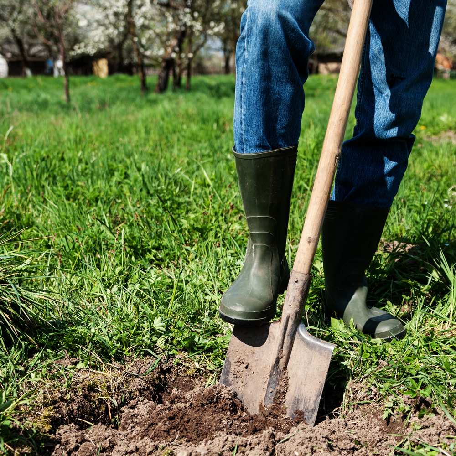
Any idea how far the green rubber boot located at [262, 235] is from the boot toe located at [246, 311]? No need to be exact. Use a full sentence. -> The distance of the green rubber boot located at [262, 235] from the boot toe located at [246, 311] is about 160 mm.
What's the range from the camera to the spot at [382, 121]? No need to be exact. Use a full sentence. -> The estimated depth of the spot at [382, 121] from the camera is 1173 mm.
Give the depth of the green rubber boot located at [262, 235] relative to the camera. No need to be exact. Use a full sentence. -> The estimated depth of the green rubber boot located at [262, 235] from the camera is 1183 mm.
How far does the camera sit from the metal shovel blade located at [259, 363]? No need to be exact. Use a full sentence. -> The depth of the metal shovel blade located at [259, 363] is 1132 mm.
Tell me how far it is between the spot at [265, 280] and the metal shovel blade located at [259, 363]. No need to be exact. Use a full sentence. -> A string stretched from the spot at [265, 280] to the metal shovel blade located at [259, 363] would measure 165 mm.
